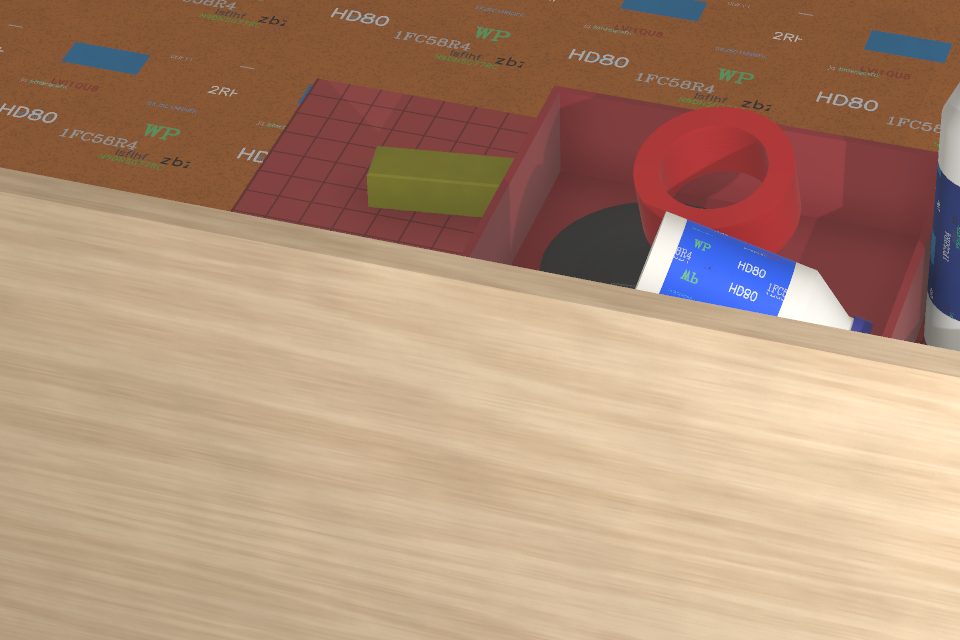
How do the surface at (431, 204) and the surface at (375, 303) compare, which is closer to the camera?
surface at (375, 303)

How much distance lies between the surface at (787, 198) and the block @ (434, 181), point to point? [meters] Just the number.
0.28

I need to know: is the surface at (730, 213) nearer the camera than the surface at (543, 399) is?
no

